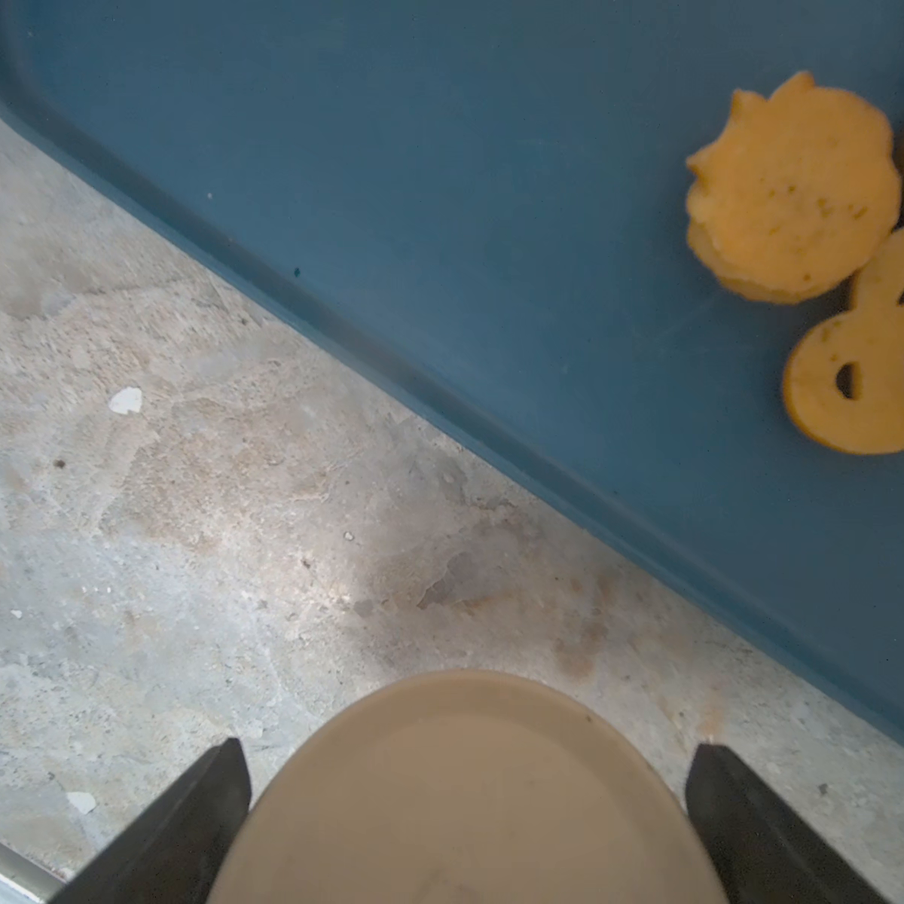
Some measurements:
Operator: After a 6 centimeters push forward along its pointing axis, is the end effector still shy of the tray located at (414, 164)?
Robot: Yes
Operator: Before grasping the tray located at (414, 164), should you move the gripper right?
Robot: No
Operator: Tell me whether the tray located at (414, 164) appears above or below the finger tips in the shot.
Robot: Above
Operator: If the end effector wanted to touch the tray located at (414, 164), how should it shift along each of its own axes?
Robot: 1.3 centimeters left, then 9.7 centimeters up, then 8.0 centimeters forward
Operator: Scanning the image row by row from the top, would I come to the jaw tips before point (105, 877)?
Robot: Yes
